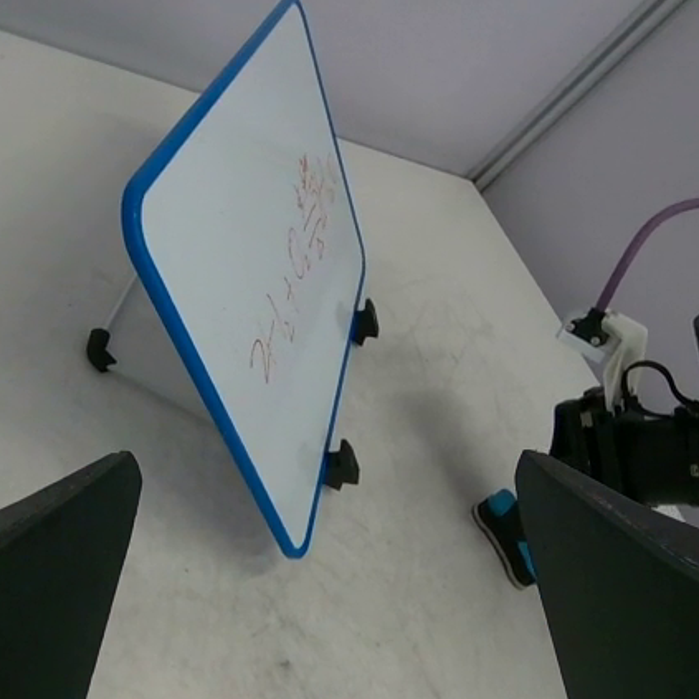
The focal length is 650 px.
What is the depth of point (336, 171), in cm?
47.9
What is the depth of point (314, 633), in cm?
34.9
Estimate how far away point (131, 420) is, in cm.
34.9
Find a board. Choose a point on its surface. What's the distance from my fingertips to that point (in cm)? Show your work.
Where the fingertips would meet: at (325, 468), depth ≈ 14.9 cm
Board: at (242, 235), depth ≈ 29.8 cm
Forward = object depth − fingertip depth = 29.8 − 14.9 = 14.9 cm
Right of the fingertips ≈ -4.0 cm
Down from the fingertips ≈ -9.0 cm
Distance = √(forward² + right² + down²) = √(14.9² + (-4.0)² + (-9.0)²) = 17.9 cm
